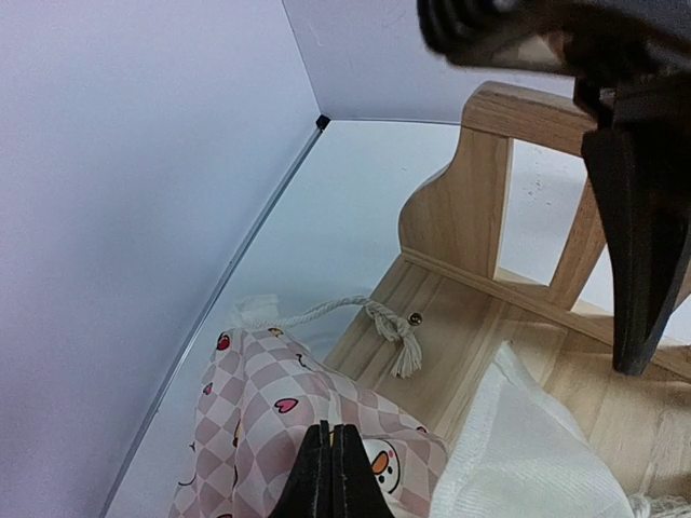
Q: How far apart, point to point, are the point at (488, 149) and the point at (390, 82)?
1) 51.4 cm
2) 30.1 cm
A: 1)
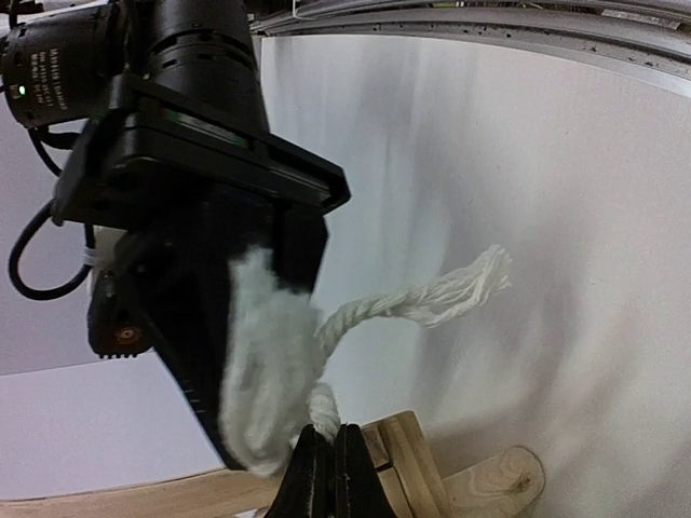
Q: How far apart, point to point, are the point at (150, 136) and the point at (171, 71)?
1) 5.6 cm
2) 11.5 cm
A: 1)
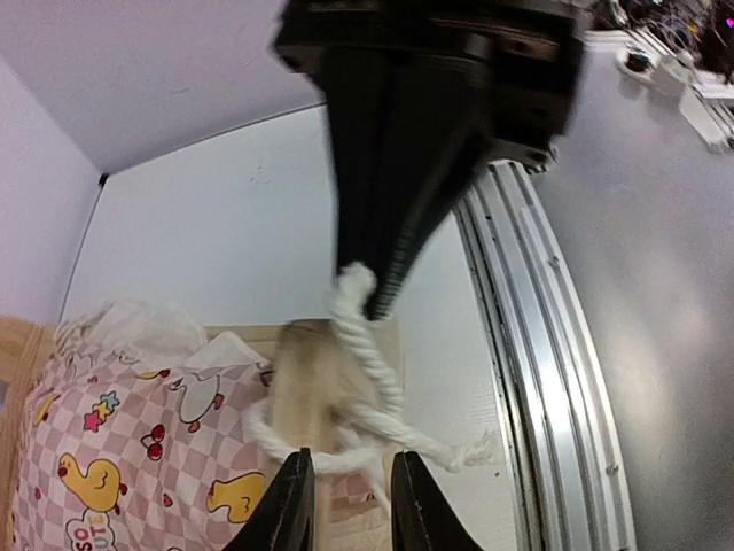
Q: How far apart, point to point, are the point at (72, 362) and the point at (294, 513)?
1) 14.6 cm
2) 36.5 cm
3) 9.3 cm
4) 23.1 cm
A: 2)
